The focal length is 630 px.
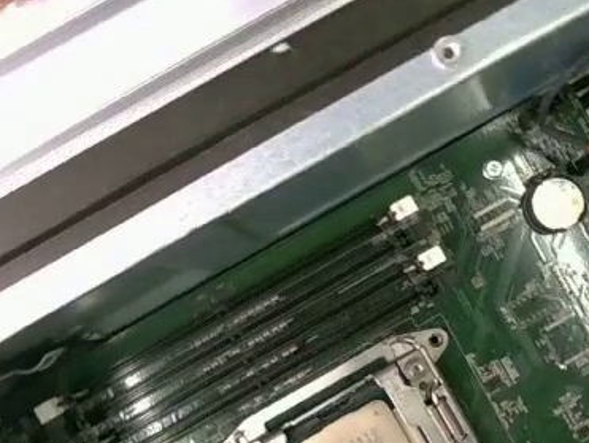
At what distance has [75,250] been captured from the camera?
9.6cm

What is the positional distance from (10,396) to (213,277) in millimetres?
91

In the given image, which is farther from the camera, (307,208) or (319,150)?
(307,208)

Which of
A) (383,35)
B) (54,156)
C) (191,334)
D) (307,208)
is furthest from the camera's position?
(54,156)

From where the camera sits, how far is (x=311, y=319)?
239 mm

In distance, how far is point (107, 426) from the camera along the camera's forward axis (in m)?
0.239

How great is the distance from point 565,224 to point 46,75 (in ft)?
0.729

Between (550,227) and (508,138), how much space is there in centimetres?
3.8

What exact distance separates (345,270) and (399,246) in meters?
0.022

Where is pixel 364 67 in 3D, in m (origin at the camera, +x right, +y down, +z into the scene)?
(0.011, -0.023, 0.096)

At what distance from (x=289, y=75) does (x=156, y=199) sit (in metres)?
0.027

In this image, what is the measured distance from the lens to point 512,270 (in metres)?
0.238

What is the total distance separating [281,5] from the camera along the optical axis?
0.281 meters

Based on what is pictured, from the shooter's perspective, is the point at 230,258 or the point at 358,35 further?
the point at 230,258

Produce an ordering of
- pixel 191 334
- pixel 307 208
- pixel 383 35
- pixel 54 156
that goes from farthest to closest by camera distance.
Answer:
pixel 54 156 → pixel 191 334 → pixel 307 208 → pixel 383 35

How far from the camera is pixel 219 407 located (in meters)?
0.239

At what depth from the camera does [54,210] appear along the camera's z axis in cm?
9.7

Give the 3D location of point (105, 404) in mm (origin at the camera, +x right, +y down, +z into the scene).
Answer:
(-72, 69, 241)

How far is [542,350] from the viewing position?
0.767ft

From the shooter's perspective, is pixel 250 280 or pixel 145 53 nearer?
pixel 250 280

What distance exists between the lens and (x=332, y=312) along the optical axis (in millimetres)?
239

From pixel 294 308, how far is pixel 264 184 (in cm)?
15.0

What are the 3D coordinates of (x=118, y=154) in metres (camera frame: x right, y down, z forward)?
(-0.026, -0.010, 0.097)
